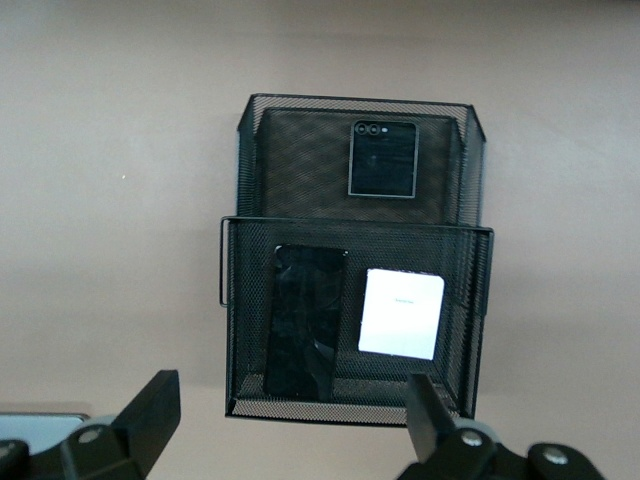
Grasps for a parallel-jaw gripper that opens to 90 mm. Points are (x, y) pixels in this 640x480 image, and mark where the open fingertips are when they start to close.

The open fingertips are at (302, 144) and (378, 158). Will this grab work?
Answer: No

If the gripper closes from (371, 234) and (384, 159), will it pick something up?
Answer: No

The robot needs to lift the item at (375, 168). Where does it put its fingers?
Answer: [[341, 161], [418, 164]]

